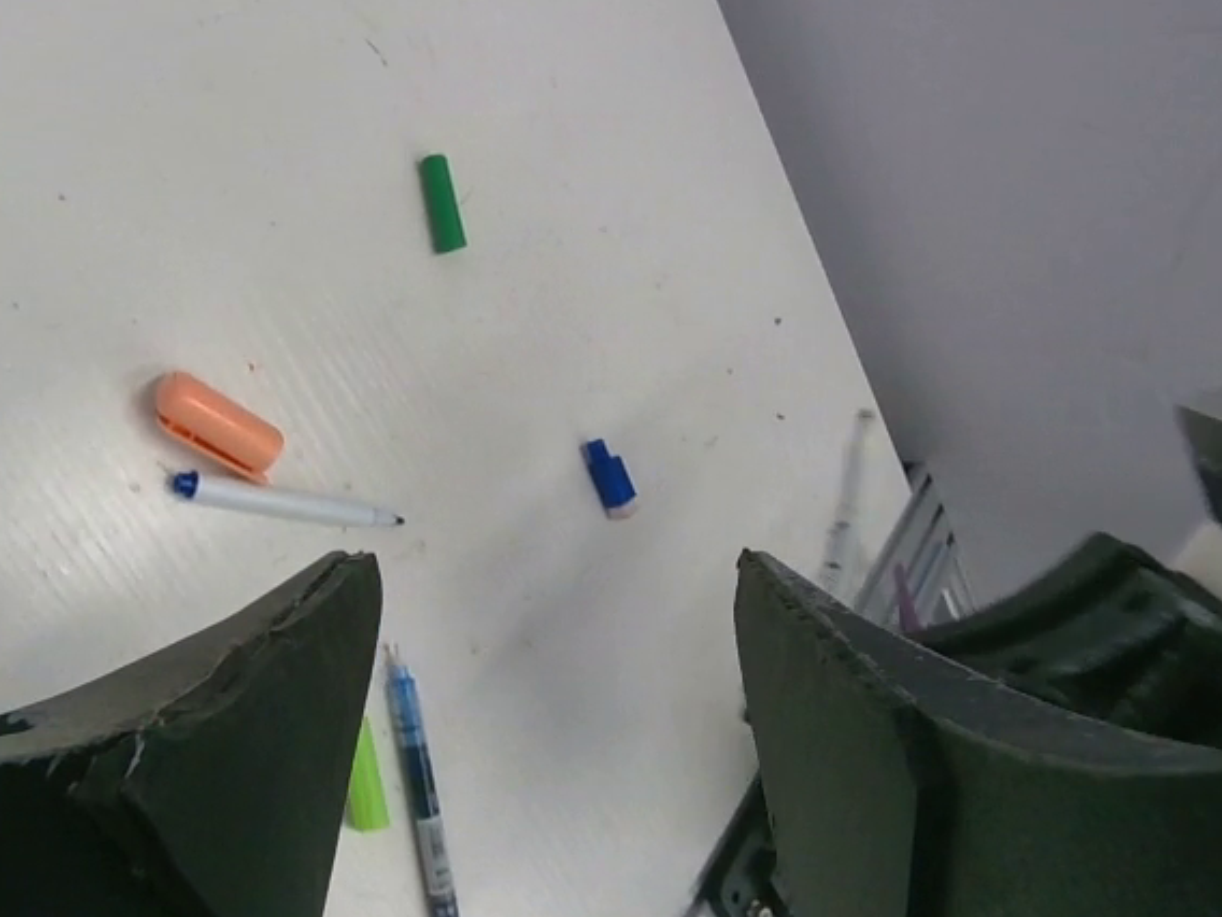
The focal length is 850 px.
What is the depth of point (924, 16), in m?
0.53
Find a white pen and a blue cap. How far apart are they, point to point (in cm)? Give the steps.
White pen: pixel (220, 491), depth ≈ 27.7 cm
Blue cap: pixel (607, 470), depth ≈ 40.3 cm
Offset across the image ≈ 13.5 cm
Depth offset = 40.3 − 27.7 = 12.6 cm
Distance = √(offset across the image² + depth offset²) = √(13.5² + 12.6²) = 18.5 cm
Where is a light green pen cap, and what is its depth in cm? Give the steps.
Pixel: (368, 814)
Opposite edges: (368, 722), (368, 829)
Size in the image = 829 − 722 = 107 px
Actual size ≈ 3.7 cm
Depth = focal length × actual size ÷ size in the image = 850 × 3.7 ÷ 107 = 29.4 cm
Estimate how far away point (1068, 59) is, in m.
0.50
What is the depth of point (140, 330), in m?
0.27
